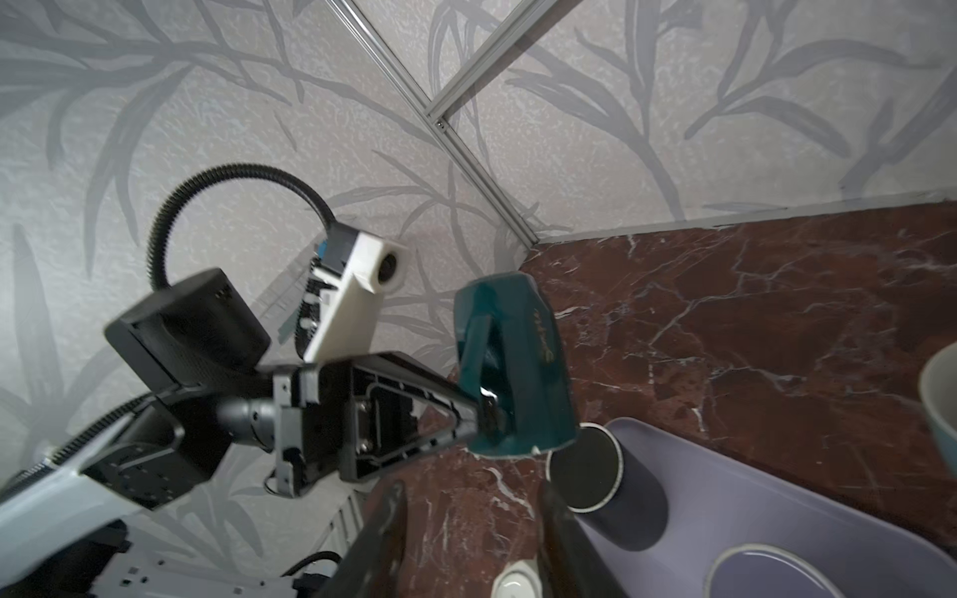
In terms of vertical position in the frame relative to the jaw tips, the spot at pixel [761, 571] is further down.
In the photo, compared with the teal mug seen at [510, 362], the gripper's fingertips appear lower.
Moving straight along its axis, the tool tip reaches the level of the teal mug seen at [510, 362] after 9 cm.
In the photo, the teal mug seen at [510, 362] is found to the right of the gripper.
